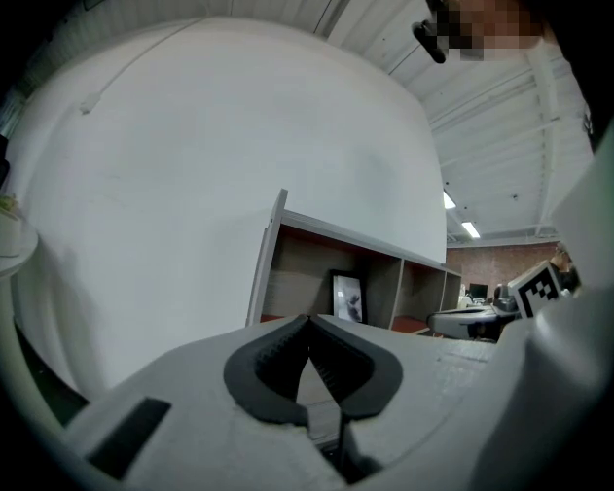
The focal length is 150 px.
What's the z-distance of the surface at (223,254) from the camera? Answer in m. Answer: ~0.314 m.
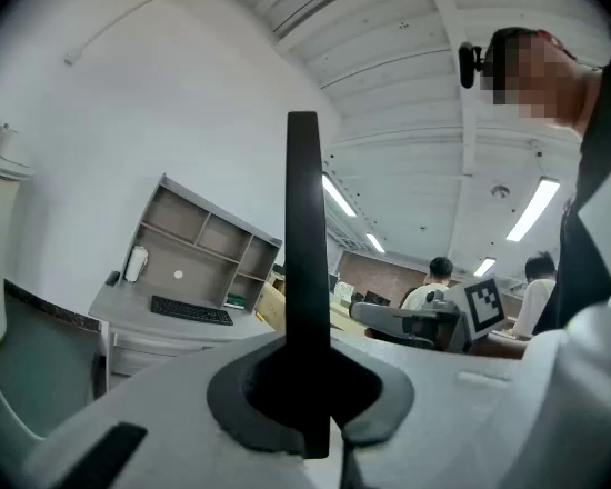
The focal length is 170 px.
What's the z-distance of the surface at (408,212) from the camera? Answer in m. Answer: ~2.898 m.
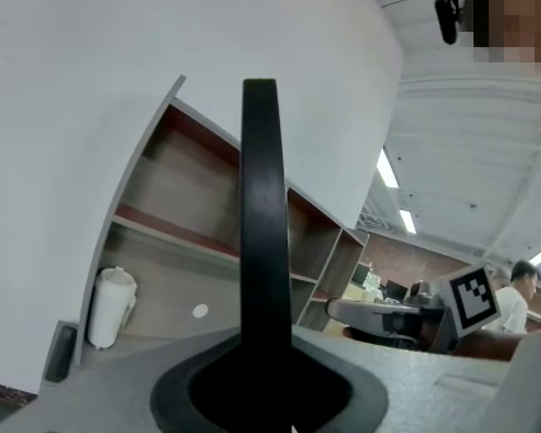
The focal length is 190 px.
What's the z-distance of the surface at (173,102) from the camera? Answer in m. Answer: ~0.279 m.
